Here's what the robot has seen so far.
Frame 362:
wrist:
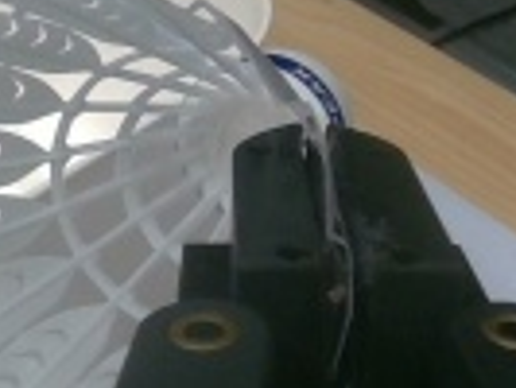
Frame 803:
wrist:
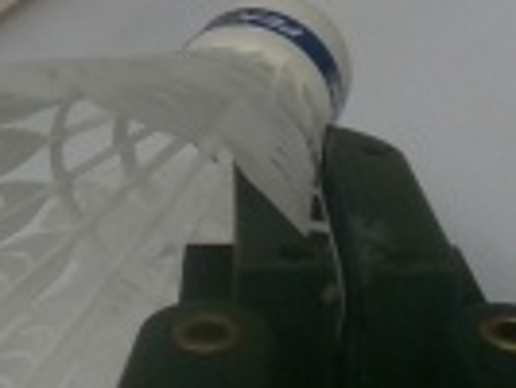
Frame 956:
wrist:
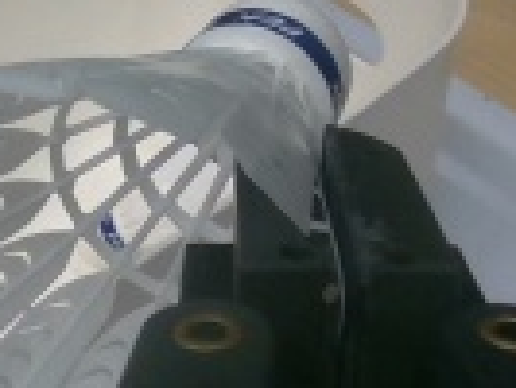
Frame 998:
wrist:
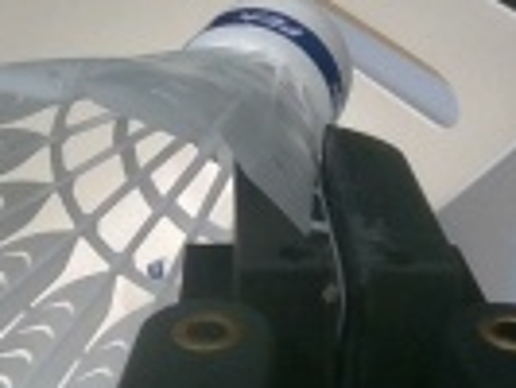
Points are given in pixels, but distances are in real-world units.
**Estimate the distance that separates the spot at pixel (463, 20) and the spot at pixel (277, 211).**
approx. 186 millimeters

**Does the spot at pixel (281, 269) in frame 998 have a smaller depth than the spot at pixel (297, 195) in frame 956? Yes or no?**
yes

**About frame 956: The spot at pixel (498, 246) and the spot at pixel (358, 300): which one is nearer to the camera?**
the spot at pixel (358, 300)

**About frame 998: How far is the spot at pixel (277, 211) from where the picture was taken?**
approx. 96 millimeters

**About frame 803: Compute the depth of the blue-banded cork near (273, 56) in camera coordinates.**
approx. 139 millimeters

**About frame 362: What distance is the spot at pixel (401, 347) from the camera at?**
approx. 81 millimeters

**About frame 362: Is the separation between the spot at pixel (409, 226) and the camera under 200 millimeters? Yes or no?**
yes

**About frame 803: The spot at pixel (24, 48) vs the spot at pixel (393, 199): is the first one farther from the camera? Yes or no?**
yes

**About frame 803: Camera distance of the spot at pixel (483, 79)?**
approx. 270 millimeters

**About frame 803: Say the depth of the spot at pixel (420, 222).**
approx. 89 millimeters

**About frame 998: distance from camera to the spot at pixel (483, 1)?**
approx. 253 millimeters

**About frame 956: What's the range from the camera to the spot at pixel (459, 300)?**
approx. 82 millimeters

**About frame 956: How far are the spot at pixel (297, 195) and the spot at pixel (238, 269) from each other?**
approx. 22 millimeters

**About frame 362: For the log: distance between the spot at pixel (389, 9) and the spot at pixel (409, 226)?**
approx. 1473 millimeters

